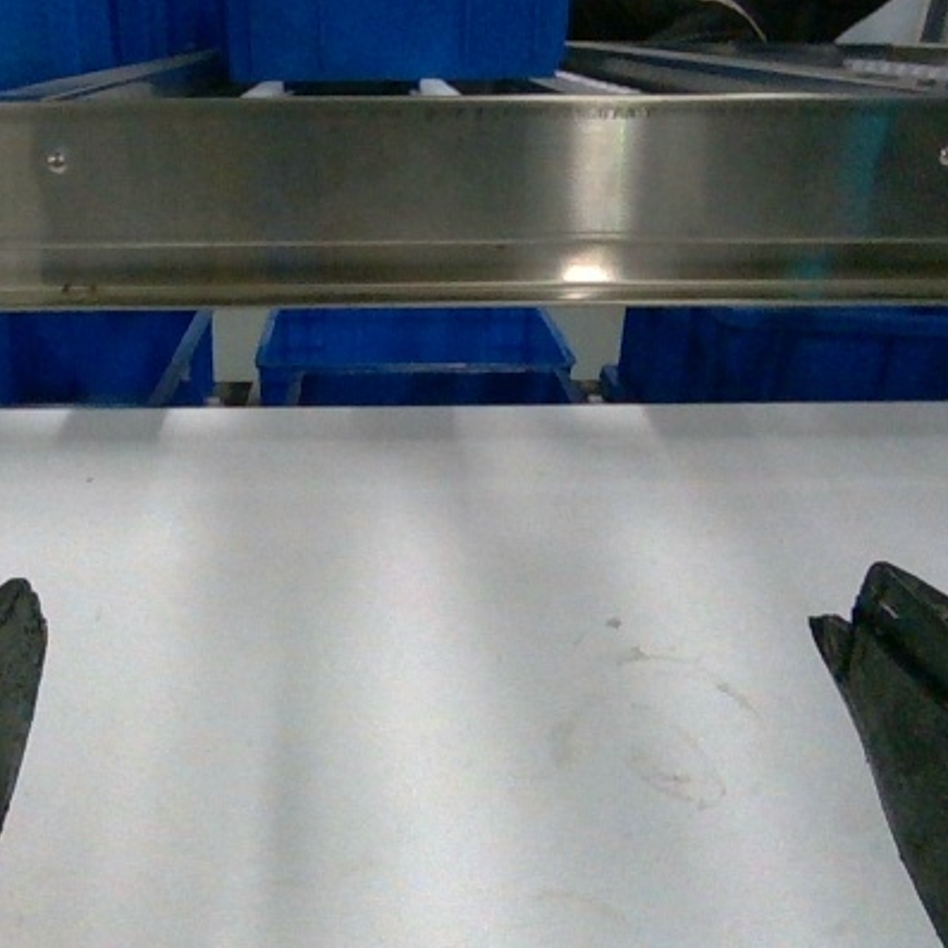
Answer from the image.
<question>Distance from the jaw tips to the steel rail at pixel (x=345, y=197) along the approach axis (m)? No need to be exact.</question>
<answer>about 0.36 m</answer>
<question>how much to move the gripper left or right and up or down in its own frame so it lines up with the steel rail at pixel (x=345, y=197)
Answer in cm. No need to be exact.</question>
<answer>left by 2 cm, down by 8 cm</answer>
